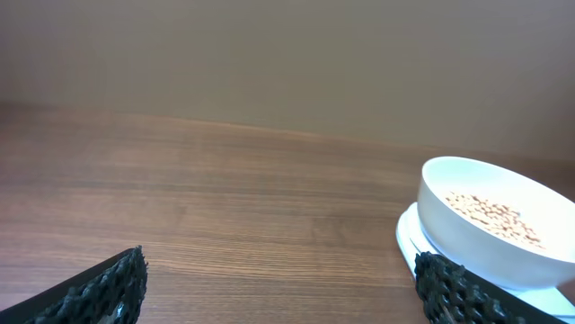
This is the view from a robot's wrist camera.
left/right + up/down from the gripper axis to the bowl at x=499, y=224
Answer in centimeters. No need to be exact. It's 25 cm right and 14 cm down in the gripper's frame.
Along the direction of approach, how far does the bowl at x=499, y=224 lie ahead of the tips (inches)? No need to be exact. 8 in forward.
